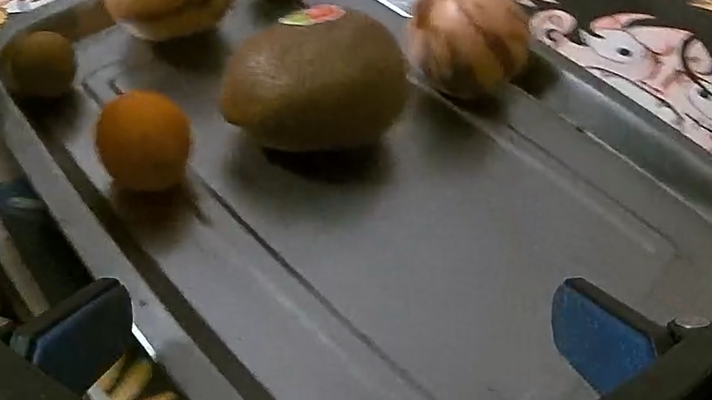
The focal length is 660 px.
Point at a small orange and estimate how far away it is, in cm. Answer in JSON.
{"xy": [142, 130], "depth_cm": 20.4}
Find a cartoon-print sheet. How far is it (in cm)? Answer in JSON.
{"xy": [612, 0], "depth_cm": 33.5}
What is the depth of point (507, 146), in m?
0.250
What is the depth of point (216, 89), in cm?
26.4
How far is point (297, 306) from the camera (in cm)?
19.7
